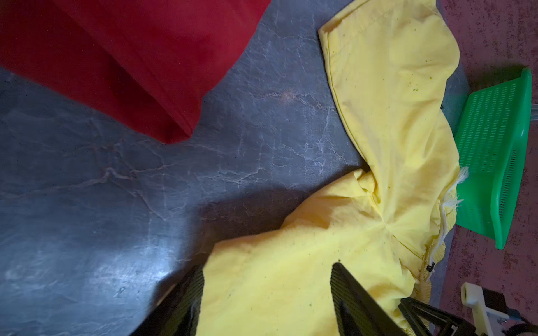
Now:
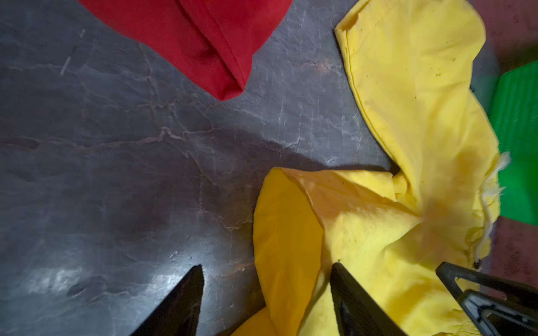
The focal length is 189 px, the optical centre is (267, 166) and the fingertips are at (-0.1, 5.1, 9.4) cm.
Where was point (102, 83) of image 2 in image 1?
[35, 127]
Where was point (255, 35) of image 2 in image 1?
[202, 83]
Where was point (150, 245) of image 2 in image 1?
[92, 285]
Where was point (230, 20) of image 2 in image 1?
[171, 74]
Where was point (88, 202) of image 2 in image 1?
[21, 249]
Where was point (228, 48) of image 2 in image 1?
[169, 100]
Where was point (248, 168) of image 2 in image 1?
[202, 201]
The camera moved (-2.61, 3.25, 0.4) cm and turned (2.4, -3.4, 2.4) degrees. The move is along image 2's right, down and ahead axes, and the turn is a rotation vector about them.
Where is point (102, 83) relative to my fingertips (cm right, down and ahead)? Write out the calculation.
In image 1: (35, 127)
Lens distortion: small
Without the rotation = (35, 127) rotated by (-2.4, 3.4, -2.4) degrees = (61, 146)
Shift in y = 146 - 83 = 63 px
Pixels from centre = 146 - 166 = -20 px
Depth = (focal length × move down - pixels from centre × move ahead) / shift = (189 × 3.25 - (-20) × 0.4) / 63 = (614.25 - (-8)) / 63 = 622.25 / 63 = 9.9 cm
Right of the camera ≈ -8.6 cm
Down from the camera ≈ -4.1 cm
Offset = (right, down, depth) - fingertips = (-8.6, -4.1, 9.9) - (-0.1, 5.1, 9.4) = (-8.5, -9.2, 0.5) cm
Between the fingers? no
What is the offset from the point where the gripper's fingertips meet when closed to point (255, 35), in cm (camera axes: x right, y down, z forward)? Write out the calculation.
In image 1: (202, 83)
Lens distortion: small
Without the rotation = (202, 83) rotated by (-2.4, 3.4, -2.4) degrees = (212, 96)
Shift in y = 96 - 35 = 61 px
Pixels from centre = 96 - 166 = -70 px
Depth = (focal length × move down - pixels from centre × move ahead) / shift = (189 × 3.25 - (-70) × 0.4) / 61 = (614.25 - (-28)) / 61 = 642.25 / 61 = 10.5 cm
Right of the camera ≈ -0.6 cm
Down from the camera ≈ -6.8 cm
Offset = (right, down, depth) - fingertips = (-0.6, -6.8, 10.5) - (-0.1, 5.1, 9.4) = (-0.5, -11.9, 1.1) cm
Between the fingers? no
